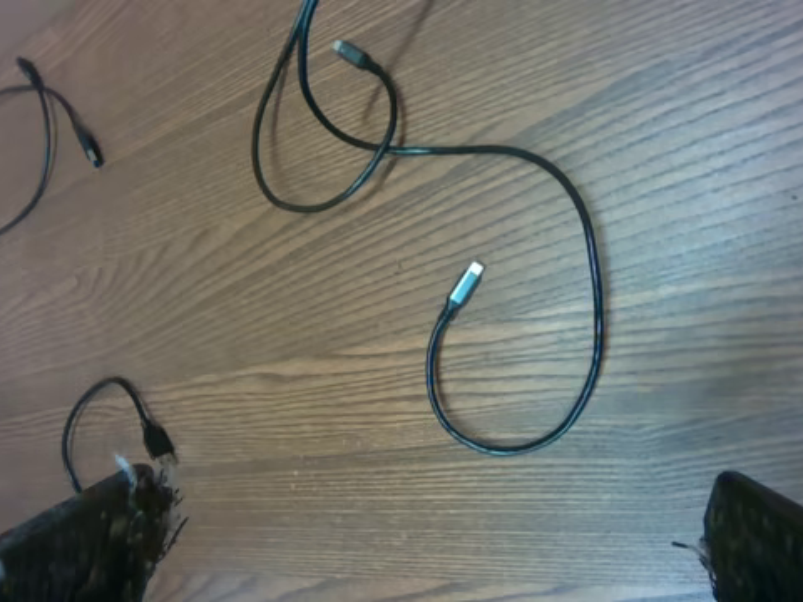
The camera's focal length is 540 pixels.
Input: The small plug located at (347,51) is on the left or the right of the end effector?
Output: left
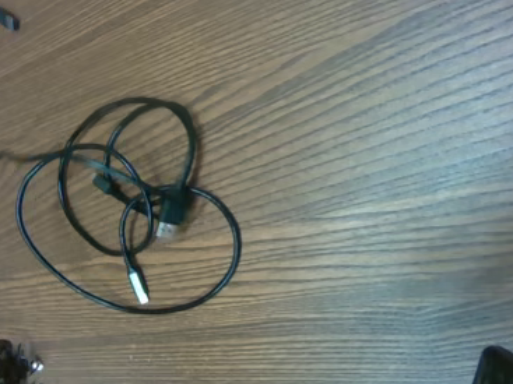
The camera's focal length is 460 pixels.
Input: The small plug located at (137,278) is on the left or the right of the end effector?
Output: left
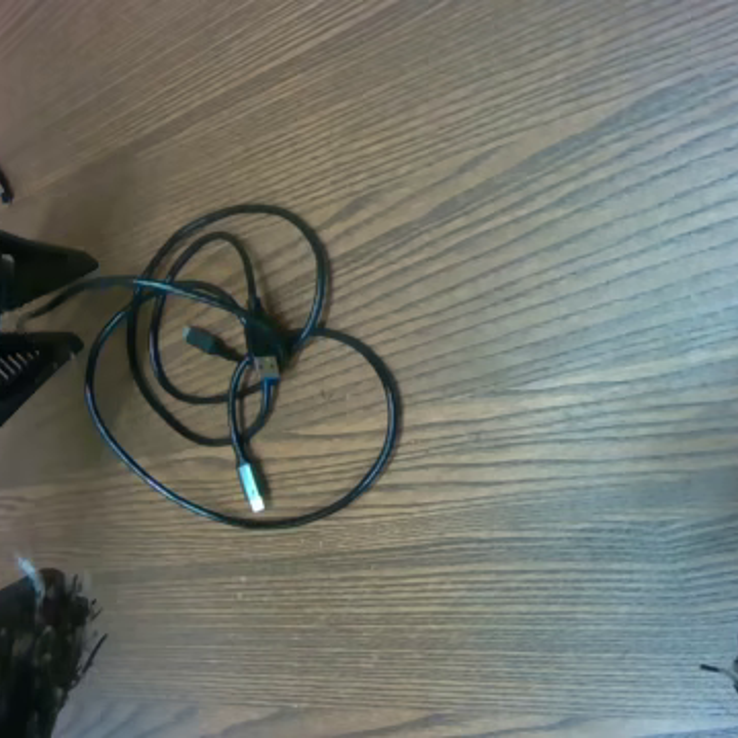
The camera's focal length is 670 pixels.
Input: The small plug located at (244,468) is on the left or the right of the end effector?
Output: left
